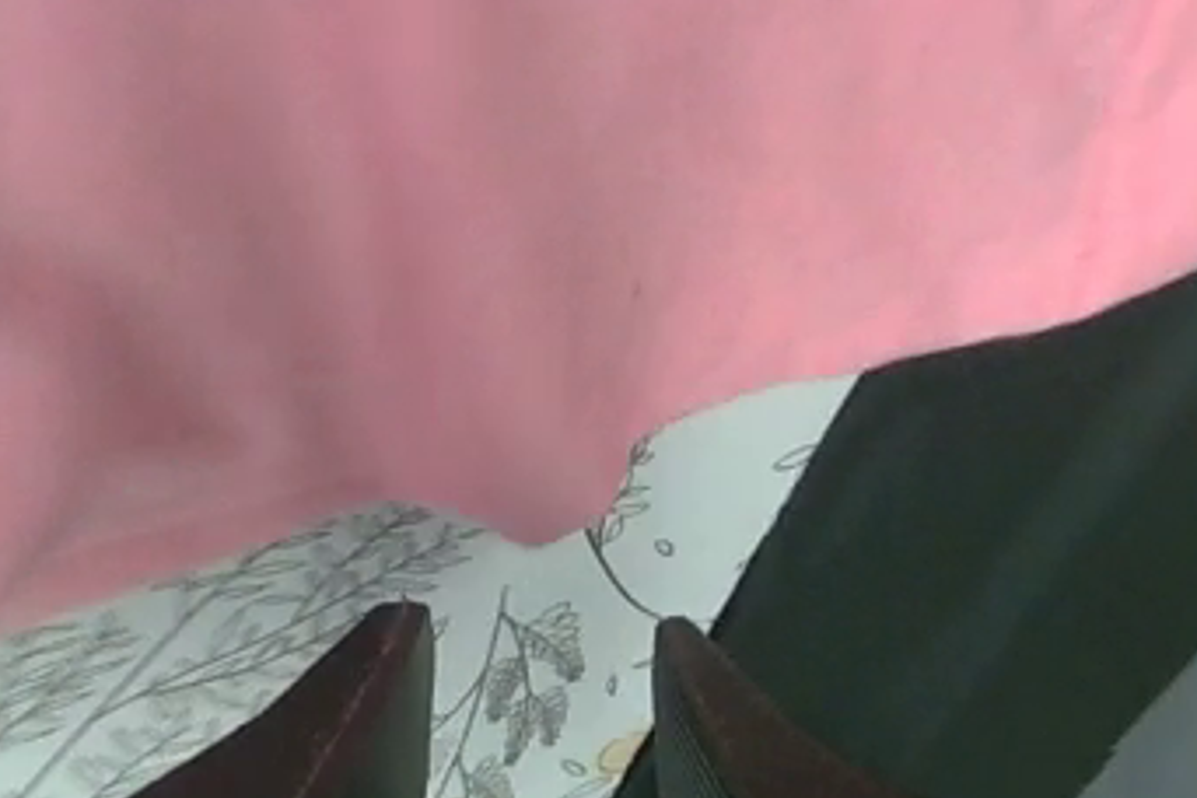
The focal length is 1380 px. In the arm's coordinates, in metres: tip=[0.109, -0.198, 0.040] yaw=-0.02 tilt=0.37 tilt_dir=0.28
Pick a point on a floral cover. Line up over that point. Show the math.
Floral cover: pixel (152, 705)
Going straight down, the gripper lands at: (460, 482)
Offset right in the image ≈ -0.041 m
Offset up in the image ≈ -0.028 m
Image right, in the arm's axes = (cos(yaw), sin(yaw)) = (cos(-0.02), sin(-0.02)) = (1.000, -0.020)
Image up, in the arm's axes = (-sin(yaw), cos(yaw)) = (0.020, 1.000)
Move = offset right × image right + offset up × image up = -0.041 × (1.000, -0.020) + (-0.028) × (0.020, 1.000) = (-0.042, -0.027) m
New position = tip + move = (0.109, -0.198) + (-0.042, -0.027) = (0.067, -0.225) m
Distance to move = √((-0.042)² + (-0.027)²) = 0.050 m
Lined up before the move (within 0.02 m)? 0.050 ≥ 0.02, so no
